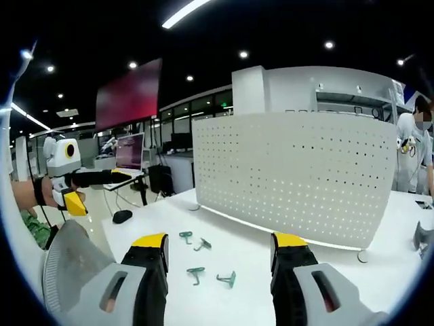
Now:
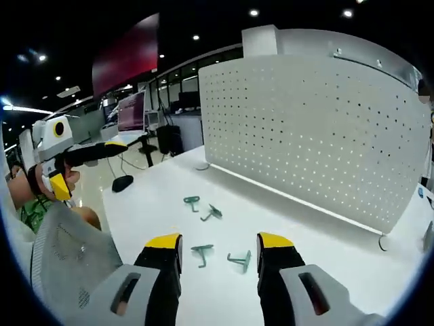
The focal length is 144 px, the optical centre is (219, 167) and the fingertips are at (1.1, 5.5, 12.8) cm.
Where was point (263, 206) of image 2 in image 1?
[248, 239]
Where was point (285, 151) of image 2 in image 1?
[270, 195]
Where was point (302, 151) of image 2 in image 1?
[284, 194]
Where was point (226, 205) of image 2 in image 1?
[215, 239]
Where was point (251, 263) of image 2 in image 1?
[236, 281]
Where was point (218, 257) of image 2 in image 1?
[209, 277]
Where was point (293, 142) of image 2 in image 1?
[276, 188]
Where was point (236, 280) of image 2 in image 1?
[224, 295]
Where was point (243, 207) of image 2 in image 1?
[230, 240]
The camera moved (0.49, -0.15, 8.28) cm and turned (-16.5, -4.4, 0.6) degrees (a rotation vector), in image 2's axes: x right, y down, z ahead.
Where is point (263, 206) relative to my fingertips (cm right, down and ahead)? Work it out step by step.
Same point in image 1: (248, 239)
Lens distortion: too large to triangulate
Depth by eye: about 34.9 cm
Right of the camera: about 11.4 cm
Down from the camera: about 9.9 cm
From the fingertips = (right, down, depth) - fingertips = (11.4, 9.9, 34.9) - (1.1, 5.5, 12.8) = (10.3, 4.4, 22.1) cm
Is that point where the fingertips would close? no
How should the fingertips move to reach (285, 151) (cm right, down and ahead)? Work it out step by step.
Same point in image 1: (270, 195)
Lens distortion: small
Without the rotation = (270, 195) rotated by (16.5, 4.4, -0.6) degrees = (282, 153)
Disparity in x = 282 - 285 = -3 px, too small to triangulate
Depth by eye: about 32.7 cm
Right of the camera: about 16.5 cm
Down from the camera: about -4.0 cm
From the fingertips = (right, down, depth) - fingertips = (16.5, -4.0, 32.7) - (1.1, 5.5, 12.8) = (15.4, -9.5, 19.9) cm
Is that point where the fingertips would close? no
